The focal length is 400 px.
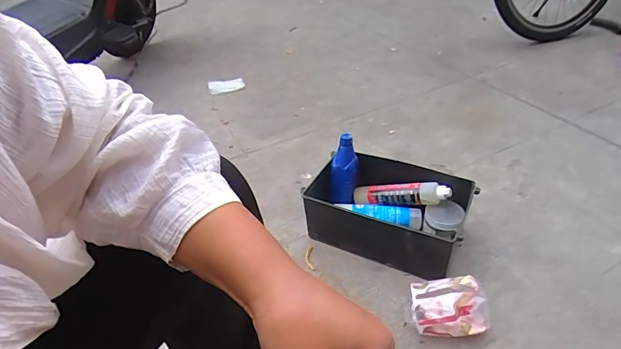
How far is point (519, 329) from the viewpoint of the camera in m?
0.735

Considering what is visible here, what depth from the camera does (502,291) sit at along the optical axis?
802mm

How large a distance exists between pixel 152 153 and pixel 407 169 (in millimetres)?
726

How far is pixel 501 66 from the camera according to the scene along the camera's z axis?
5.201 feet

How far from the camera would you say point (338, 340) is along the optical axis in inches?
8.97

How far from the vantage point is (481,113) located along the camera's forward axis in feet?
4.348

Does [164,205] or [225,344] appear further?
[225,344]

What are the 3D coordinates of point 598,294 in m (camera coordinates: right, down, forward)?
(0.567, 0.236, 0.789)

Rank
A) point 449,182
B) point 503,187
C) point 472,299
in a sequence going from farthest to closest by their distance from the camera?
point 503,187 > point 449,182 > point 472,299

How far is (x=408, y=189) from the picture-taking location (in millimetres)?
923

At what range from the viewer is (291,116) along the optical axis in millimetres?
1413

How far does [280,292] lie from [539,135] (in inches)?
49.08

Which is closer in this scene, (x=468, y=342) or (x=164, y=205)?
(x=164, y=205)

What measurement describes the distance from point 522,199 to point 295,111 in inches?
30.45

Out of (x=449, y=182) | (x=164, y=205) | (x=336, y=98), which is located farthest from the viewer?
(x=336, y=98)

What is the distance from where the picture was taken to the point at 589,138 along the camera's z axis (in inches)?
47.93

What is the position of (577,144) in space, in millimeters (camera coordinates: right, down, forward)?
(802, -91, 1200)

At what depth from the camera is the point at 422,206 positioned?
911 mm

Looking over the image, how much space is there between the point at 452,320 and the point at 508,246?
0.288 meters

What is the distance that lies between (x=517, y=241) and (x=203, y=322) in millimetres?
754

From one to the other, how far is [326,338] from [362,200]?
0.761 metres

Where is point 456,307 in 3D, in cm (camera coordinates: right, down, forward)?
(25.9, 23.5, 70.7)

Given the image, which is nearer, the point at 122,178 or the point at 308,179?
the point at 122,178
